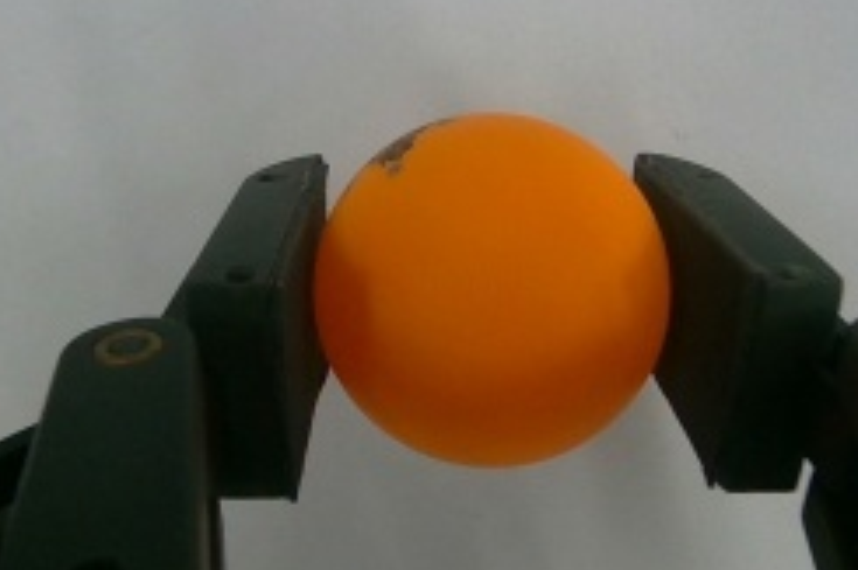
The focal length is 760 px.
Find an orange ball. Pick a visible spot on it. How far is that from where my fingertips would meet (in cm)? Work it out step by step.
Where the fingertips would meet: at (486, 278), depth ≈ 11.2 cm
Orange ball: at (492, 271), depth ≈ 8.2 cm
Ahead = object depth − fingertip depth = 8.2 − 11.2 = -3.0 cm
Right of the fingertips ≈ -0.2 cm
Down from the fingertips ≈ -0.3 cm
Distance = √(ahead² + right² + down²) = √((-3.0)² + (-0.2)² + (-0.3)²) = 3.0 cm
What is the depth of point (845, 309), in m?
0.128
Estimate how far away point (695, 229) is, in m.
0.086
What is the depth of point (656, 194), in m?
0.097
